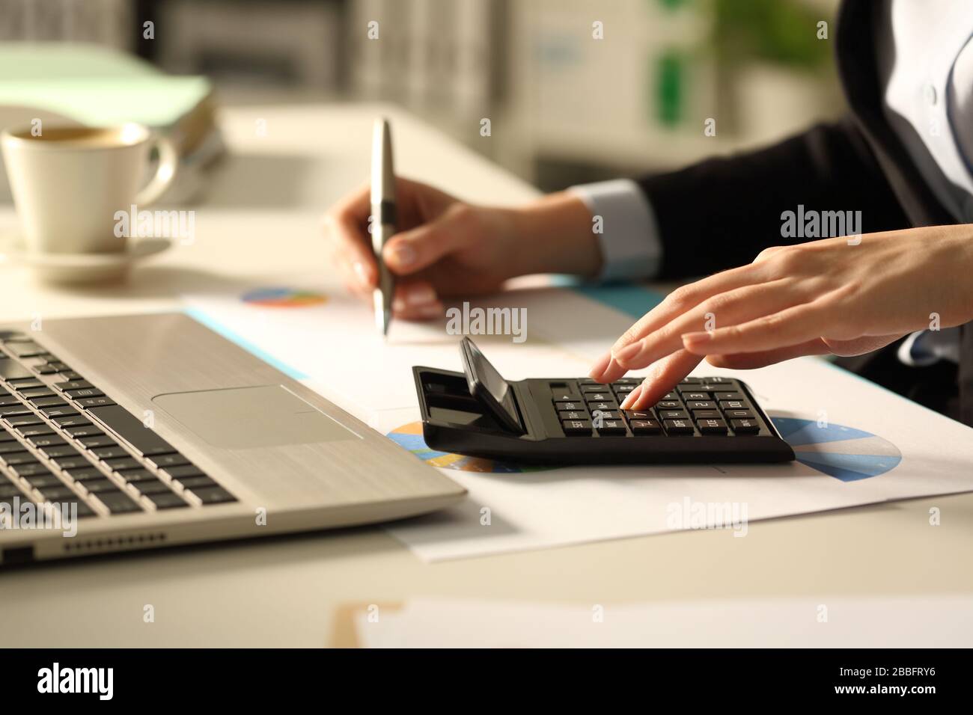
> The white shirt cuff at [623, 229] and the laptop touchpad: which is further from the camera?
white shirt cuff
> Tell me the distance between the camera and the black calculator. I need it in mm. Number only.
777
